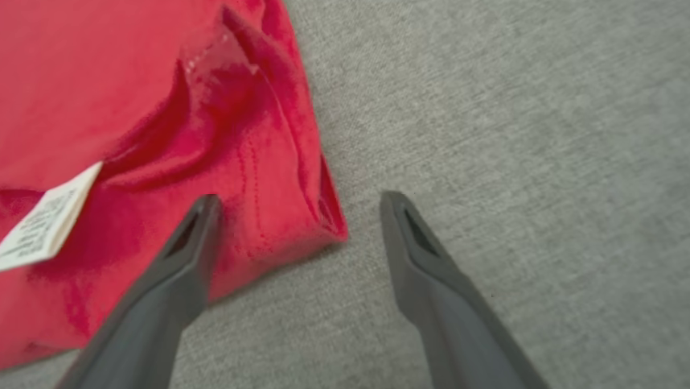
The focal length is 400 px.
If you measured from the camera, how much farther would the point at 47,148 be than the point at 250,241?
Roughly 29 mm farther from the camera.

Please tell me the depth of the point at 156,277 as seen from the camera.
Close to 76 mm.

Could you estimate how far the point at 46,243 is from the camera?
Depth: 87 mm.

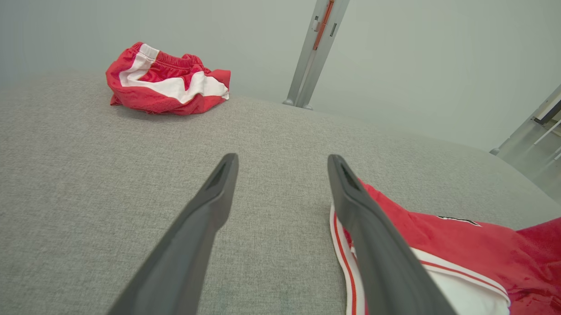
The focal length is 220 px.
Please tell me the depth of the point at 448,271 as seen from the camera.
Close to 210 mm.

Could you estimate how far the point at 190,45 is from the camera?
Depth: 623 mm.

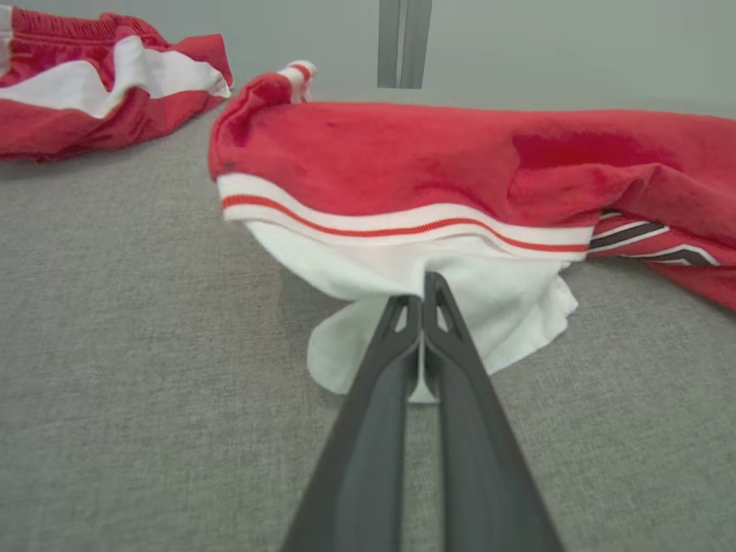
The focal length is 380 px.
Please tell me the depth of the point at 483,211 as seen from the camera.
Close to 154 mm.

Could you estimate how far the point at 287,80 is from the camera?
Depth: 141 mm.

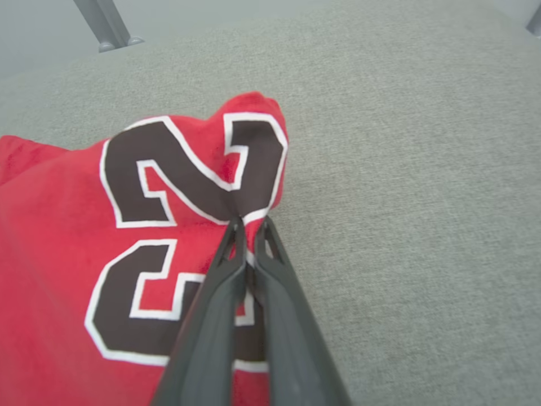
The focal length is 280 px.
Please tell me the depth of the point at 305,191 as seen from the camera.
Close to 183 mm.

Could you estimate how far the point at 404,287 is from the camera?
Depth: 154 mm.

